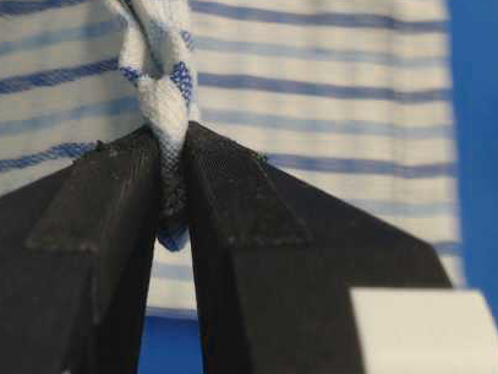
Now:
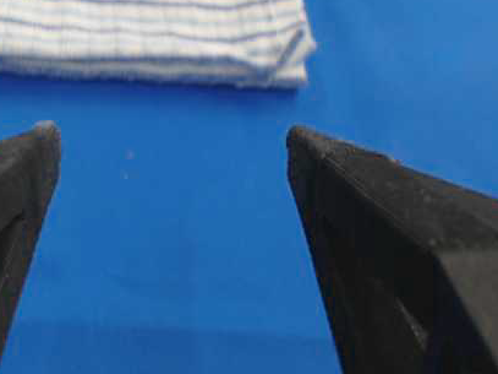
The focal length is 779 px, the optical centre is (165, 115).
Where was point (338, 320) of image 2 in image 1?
on the gripper
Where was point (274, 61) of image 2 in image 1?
hidden
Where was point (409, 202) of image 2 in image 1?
on the gripper
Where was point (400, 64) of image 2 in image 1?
out of view
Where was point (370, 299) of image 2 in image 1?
on the gripper
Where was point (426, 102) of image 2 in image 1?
out of view
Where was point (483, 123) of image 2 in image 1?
out of view
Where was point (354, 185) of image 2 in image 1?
on the gripper
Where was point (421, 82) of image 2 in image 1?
out of view
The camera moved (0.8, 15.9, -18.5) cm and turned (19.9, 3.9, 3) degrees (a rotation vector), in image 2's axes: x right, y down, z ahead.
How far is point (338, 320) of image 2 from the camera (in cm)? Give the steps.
In image 1: it moves with the camera, so can't triangulate
Estimated depth ~ 13.5 cm
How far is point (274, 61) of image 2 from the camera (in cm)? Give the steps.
In image 1: hidden, so can't triangulate
Estimated depth ~ 38.7 cm
